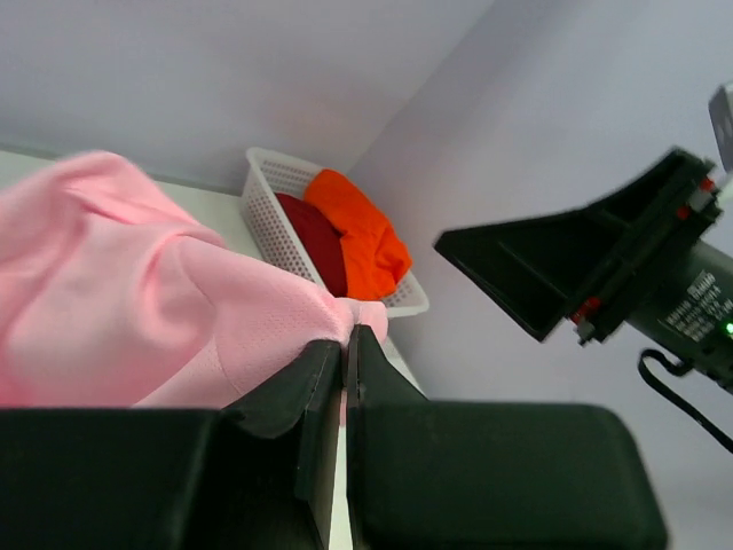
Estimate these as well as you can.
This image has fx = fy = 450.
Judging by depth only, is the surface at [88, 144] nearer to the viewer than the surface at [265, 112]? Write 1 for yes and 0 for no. 1
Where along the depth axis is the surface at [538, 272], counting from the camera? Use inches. About 8.8 in
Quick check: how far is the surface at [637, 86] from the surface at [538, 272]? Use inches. About 23.4 in
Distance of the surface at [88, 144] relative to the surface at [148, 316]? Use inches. About 22.5 in
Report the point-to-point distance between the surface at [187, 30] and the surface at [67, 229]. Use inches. About 19.2 in
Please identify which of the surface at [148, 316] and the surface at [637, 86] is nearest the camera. The surface at [148, 316]
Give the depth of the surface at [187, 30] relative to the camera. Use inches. About 22.2 in
